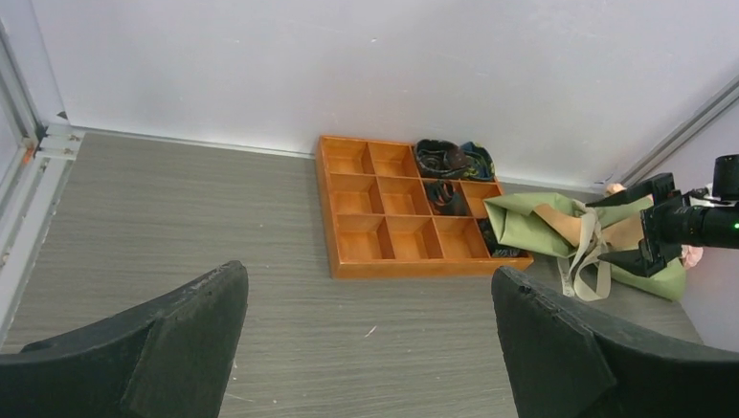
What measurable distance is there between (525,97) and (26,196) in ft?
2.60

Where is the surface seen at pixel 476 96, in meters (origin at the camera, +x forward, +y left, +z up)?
(0.728, -0.188, 0.198)

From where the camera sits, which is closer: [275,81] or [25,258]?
[25,258]

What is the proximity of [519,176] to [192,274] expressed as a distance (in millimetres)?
691

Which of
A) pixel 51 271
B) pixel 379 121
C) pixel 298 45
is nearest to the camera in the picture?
pixel 51 271

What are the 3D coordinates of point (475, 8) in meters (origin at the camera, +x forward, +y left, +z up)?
(0.601, -0.153, 0.291)

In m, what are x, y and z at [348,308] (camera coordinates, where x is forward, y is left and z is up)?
(0.596, 0.030, -0.144)

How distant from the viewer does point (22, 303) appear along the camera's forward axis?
477 millimetres

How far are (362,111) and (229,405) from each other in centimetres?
48.9

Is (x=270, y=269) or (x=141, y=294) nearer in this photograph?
(x=141, y=294)

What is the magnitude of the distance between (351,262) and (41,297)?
1.242 feet

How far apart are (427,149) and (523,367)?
0.67m

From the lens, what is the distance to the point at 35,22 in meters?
0.54

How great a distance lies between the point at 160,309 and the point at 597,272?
0.83 metres

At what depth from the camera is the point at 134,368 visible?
0.08 m

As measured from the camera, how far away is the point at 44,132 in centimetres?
64.5

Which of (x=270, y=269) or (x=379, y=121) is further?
(x=379, y=121)

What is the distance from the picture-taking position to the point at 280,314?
1.838 feet

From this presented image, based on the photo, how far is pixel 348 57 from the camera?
0.64 m

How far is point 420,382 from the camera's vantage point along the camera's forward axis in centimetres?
55.9

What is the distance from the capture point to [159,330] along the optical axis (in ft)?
0.29

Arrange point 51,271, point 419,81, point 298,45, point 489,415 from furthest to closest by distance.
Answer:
point 419,81 → point 298,45 → point 489,415 → point 51,271

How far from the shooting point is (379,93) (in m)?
0.69
